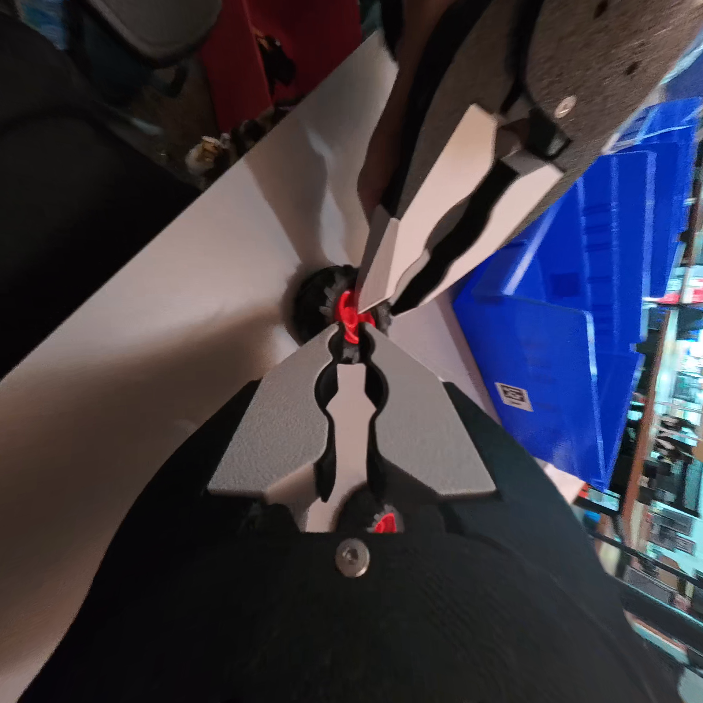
Q: How far off is the spot at pixel column 486, row 528 from the spot at pixel column 57, row 424, in m?
A: Straight line: 0.144 m.
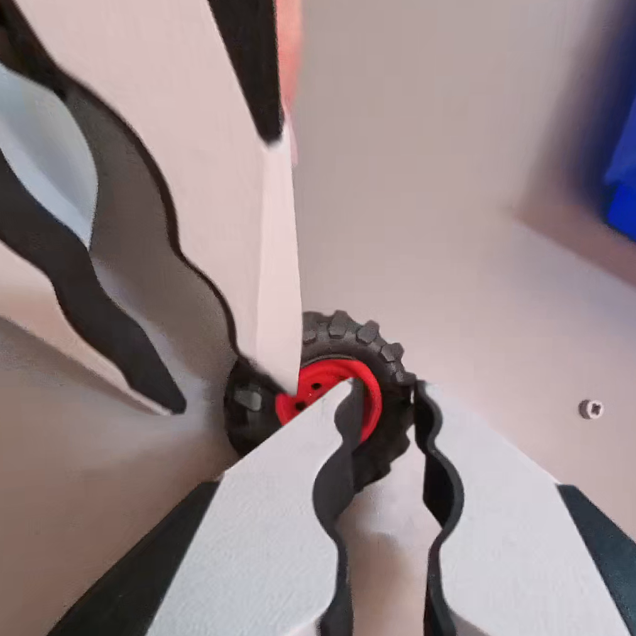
Q: How far off is the spot at pixel column 39, row 591 from the spot at pixel column 631, row 584, in m?
A: Straight line: 0.160 m.
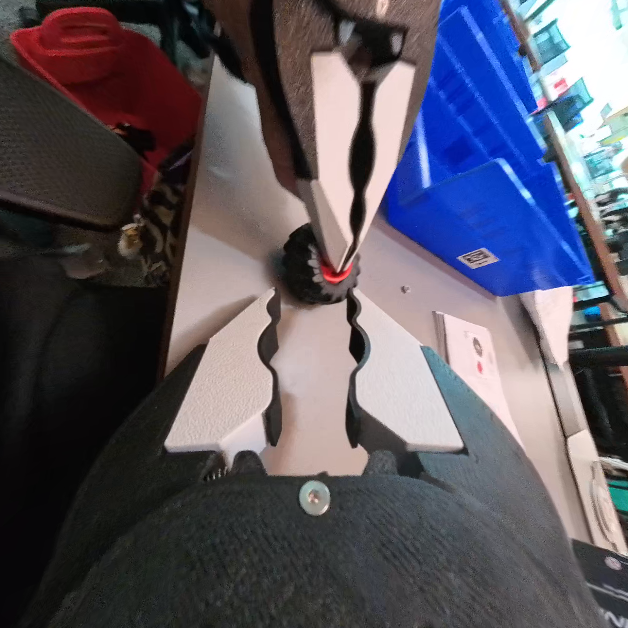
Q: How far off is the spot at pixel column 576, row 472 from the spot at pixel column 549, row 81, in m?
A: Straight line: 5.425 m.
